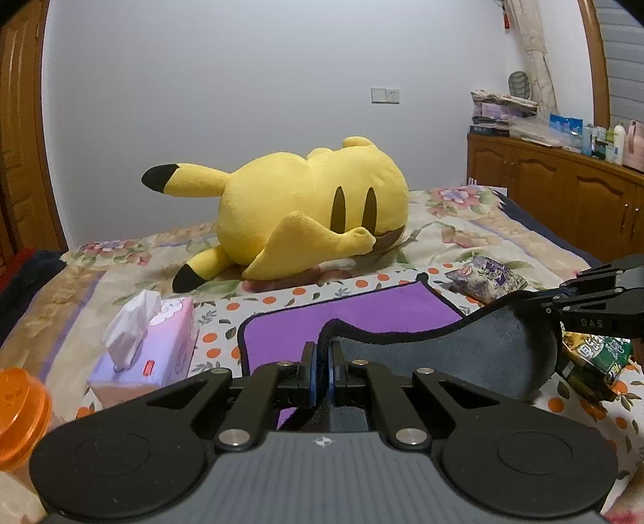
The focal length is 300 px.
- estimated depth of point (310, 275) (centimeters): 53.2
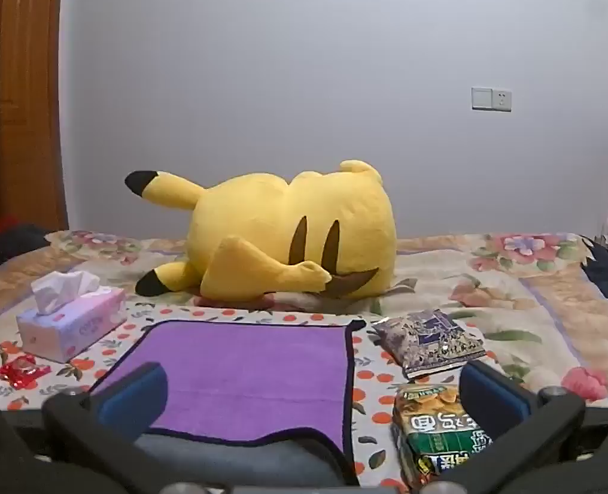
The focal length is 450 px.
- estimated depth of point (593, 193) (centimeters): 160.7
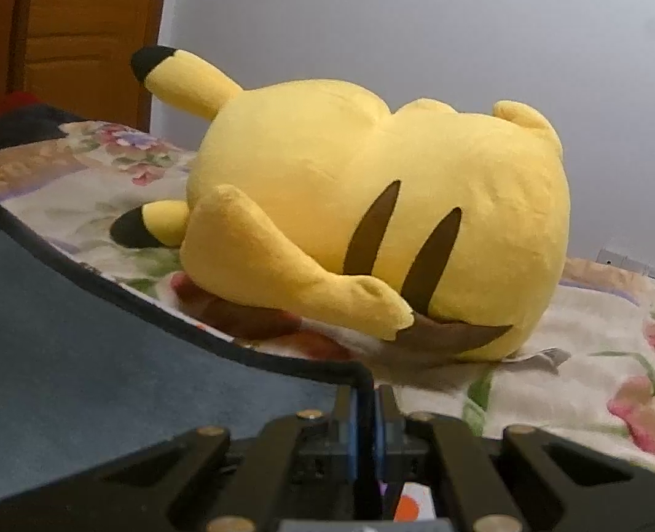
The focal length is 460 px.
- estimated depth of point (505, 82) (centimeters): 120.4
